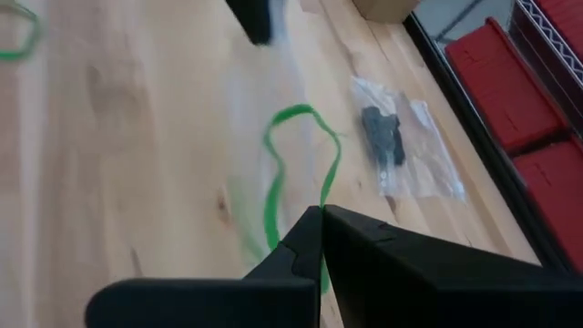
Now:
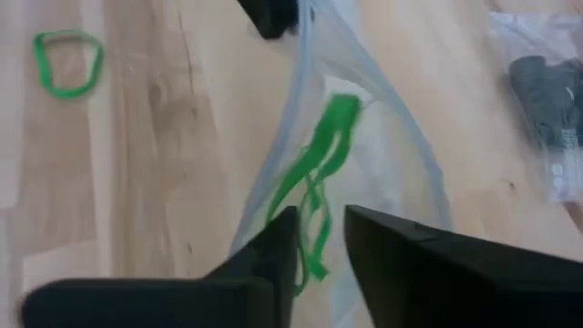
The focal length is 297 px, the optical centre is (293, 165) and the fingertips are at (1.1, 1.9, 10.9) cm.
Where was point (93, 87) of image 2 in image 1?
[26, 56]
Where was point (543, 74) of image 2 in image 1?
[378, 118]
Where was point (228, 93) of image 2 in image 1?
[165, 90]
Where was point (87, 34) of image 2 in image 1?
[24, 7]
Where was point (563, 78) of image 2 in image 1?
[389, 124]
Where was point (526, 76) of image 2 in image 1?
[369, 118]
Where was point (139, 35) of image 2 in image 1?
[82, 24]
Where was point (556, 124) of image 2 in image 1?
[383, 148]
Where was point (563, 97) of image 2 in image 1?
[388, 135]
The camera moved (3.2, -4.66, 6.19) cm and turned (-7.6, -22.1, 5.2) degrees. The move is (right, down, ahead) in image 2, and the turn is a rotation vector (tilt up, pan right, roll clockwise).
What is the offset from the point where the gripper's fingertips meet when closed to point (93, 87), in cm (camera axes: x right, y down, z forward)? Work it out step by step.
Same point in image 1: (26, 56)
Lens distortion: small
With the camera's turn undone = (26, 56) rotated by (7.6, 22.1, -5.2) degrees = (171, 55)
Shift in x = 171 − 93 = 78 px
Pixels from centre = 171 − 293 = -122 px
Depth = (focal length × move right − pixels from centre × move ahead) ÷ shift = (297 × 3.2 − (-122) × 6.19) ÷ 78 = (950.4 − (-755.18)) ÷ 78 = 1705.58 ÷ 78 = 21.9 cm
Right of the camera ≈ -15.0 cm
Down from the camera ≈ -5.8 cm
From the fingertips = (right, down, depth) − fingertips = (-15.0, -5.8, 21.9) − (1.1, 1.9, 10.9) = (-16.1, -7.7, 11.0) cm
Between the fingers? no
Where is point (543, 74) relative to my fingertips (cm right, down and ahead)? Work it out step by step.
Same point in image 1: (378, 118)
Lens distortion: small
With the camera's turn undone = (378, 118) rotated by (7.6, 22.1, -5.2) degrees = (524, 45)
Shift in y = 45 − 74 = -29 px
Pixels from centre = 45 − 165 = -120 px
Depth = (focal length × move down − pixels from centre × move ahead) ÷ shift = (297 × (-4.66) − (-120) × 6.19) ÷ (-29) = (-1384.02 − (-742.8)) ÷ (-29) = -641.22 ÷ (-29) = 22.1 cm
Right of the camera ≈ 18.9 cm
Down from the camera ≈ -6.9 cm
From the fingertips = (right, down, depth) − fingertips = (18.9, -6.9, 22.1) − (1.1, 1.9, 10.9) = (17.8, -8.8, 11.2) cm
Between the fingers? no
